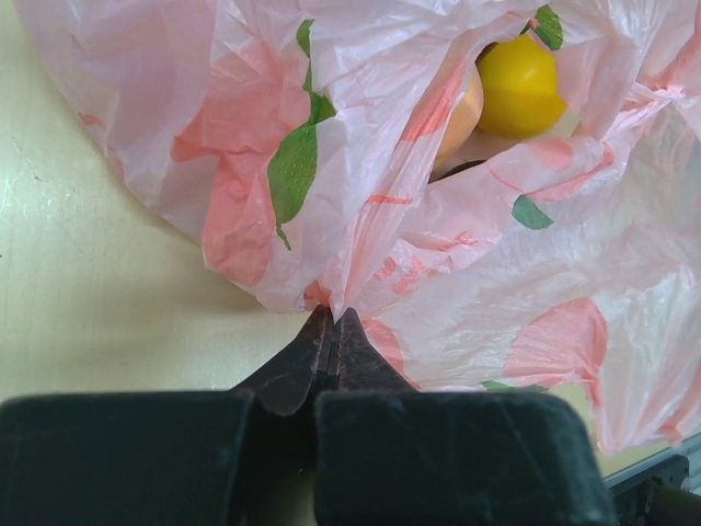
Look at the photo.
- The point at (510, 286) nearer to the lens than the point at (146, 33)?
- no
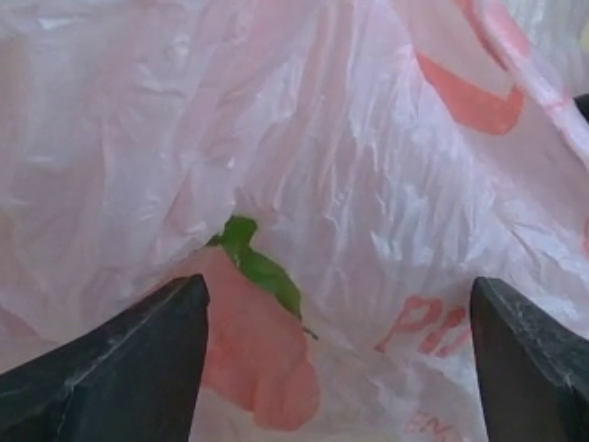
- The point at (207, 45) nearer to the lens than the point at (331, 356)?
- yes
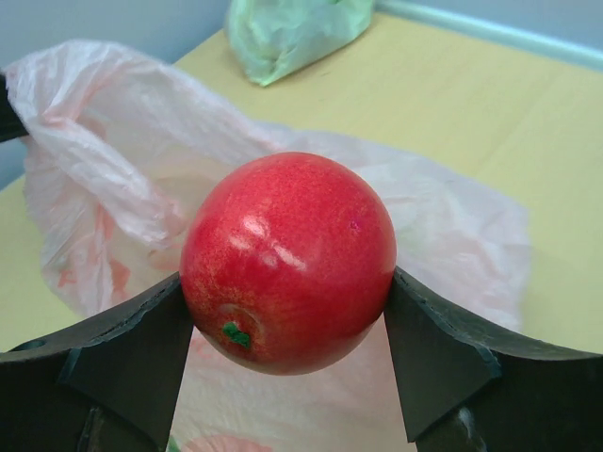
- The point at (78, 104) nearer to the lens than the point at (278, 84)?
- yes
